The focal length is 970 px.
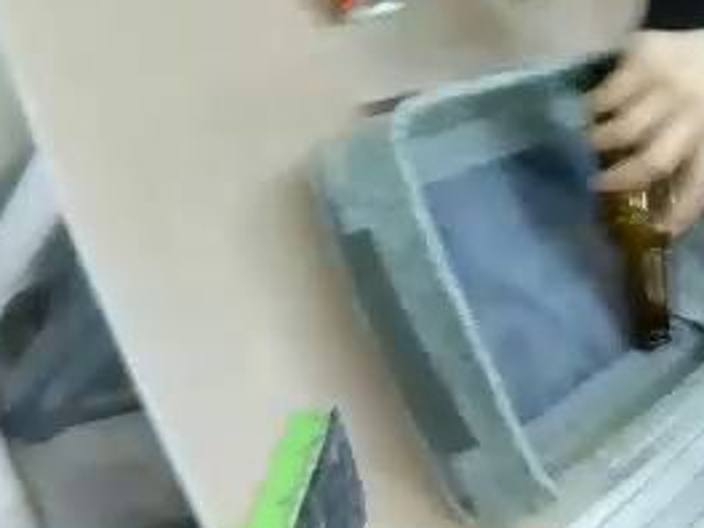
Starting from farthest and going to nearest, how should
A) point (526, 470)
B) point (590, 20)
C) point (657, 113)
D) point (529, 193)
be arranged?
point (590, 20)
point (529, 193)
point (657, 113)
point (526, 470)

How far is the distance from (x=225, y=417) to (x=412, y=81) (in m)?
0.251

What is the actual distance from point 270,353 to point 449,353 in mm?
91

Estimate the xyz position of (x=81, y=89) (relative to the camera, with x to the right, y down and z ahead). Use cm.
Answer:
(-14.0, -8.7, 47.9)

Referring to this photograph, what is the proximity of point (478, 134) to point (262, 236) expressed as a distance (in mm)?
169

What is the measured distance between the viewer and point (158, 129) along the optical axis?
496 millimetres

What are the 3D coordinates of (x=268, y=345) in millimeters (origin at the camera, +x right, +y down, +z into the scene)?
(-43, 42, 493)

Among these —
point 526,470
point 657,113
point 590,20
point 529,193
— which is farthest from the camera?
point 590,20

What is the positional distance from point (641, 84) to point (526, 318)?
157 millimetres

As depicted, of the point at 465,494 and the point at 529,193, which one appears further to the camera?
the point at 529,193

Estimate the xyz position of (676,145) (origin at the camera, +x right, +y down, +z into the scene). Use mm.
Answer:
(189, -68, 541)

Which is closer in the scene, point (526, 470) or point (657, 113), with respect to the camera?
point (526, 470)

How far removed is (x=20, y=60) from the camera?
0.465 meters

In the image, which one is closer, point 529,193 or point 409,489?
point 409,489

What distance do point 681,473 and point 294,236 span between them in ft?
1.600

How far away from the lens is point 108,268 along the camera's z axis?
46.0 centimetres

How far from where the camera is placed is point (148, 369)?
1.496 ft

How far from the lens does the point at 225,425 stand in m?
0.468

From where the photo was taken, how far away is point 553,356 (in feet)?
1.913

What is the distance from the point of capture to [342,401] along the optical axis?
1.659 ft

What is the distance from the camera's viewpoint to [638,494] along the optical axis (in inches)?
31.08

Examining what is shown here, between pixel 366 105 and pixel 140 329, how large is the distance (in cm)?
20.3

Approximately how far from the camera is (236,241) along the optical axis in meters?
0.502
